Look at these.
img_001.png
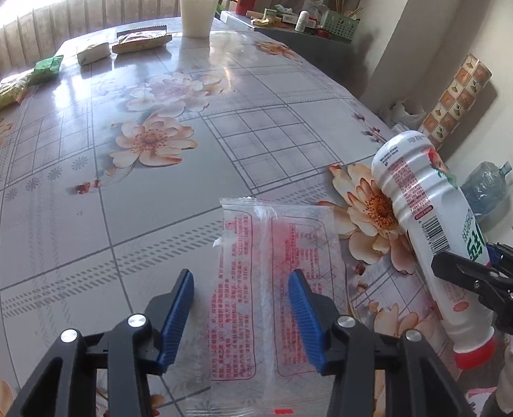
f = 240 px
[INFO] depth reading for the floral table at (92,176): 14 cm
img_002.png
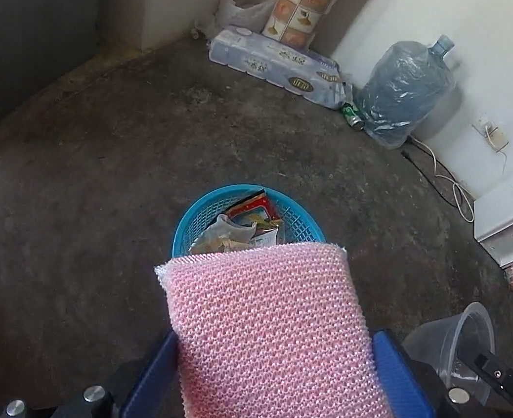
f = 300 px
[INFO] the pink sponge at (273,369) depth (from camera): 10 cm
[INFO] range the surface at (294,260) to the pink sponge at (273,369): 5 cm
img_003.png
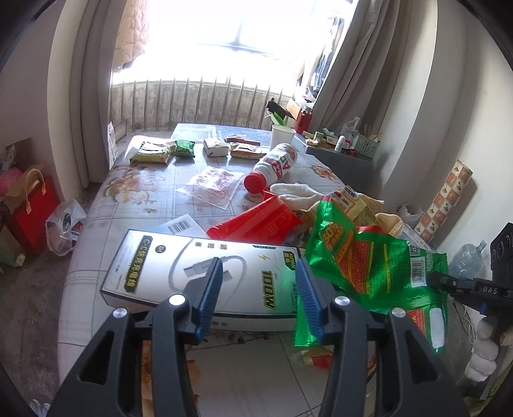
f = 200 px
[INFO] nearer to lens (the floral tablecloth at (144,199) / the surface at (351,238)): the surface at (351,238)
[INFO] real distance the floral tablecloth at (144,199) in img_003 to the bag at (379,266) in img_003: 36 cm
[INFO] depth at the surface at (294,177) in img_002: 83 cm
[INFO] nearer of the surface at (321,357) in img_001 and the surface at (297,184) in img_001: the surface at (321,357) in img_001
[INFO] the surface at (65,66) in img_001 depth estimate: 24 cm
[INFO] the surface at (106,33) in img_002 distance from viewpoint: 89 cm
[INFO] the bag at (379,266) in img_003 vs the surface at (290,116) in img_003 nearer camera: the bag at (379,266) in img_003
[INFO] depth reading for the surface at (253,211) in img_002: 51 cm
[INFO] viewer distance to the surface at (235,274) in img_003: 16 cm
